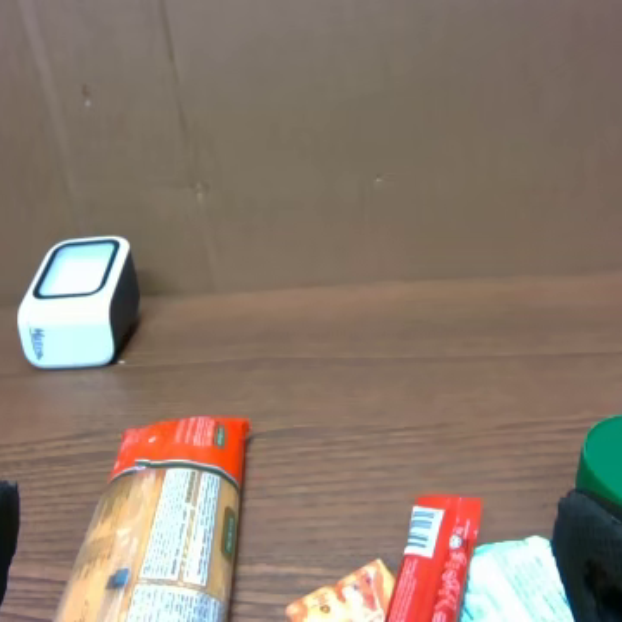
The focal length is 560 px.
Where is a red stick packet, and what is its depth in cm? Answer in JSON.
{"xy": [444, 519], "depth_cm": 27.5}
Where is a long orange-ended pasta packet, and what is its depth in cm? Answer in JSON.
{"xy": [158, 553], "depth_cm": 27.6}
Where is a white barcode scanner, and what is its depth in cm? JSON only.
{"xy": [80, 304], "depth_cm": 50.9}
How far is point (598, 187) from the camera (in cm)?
56.4
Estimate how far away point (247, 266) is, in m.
0.65
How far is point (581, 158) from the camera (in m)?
0.56
